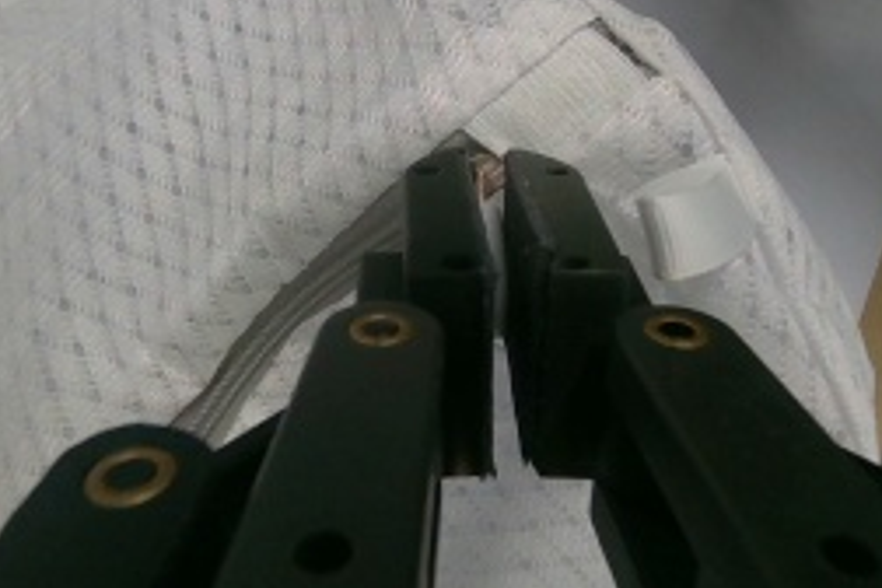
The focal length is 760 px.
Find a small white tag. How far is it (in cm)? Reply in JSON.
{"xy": [694, 218], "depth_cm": 12.9}
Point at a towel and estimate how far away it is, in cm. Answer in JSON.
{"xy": [40, 113], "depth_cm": 13.9}
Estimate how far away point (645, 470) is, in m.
0.074
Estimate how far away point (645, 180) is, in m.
0.135
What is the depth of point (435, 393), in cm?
6.8
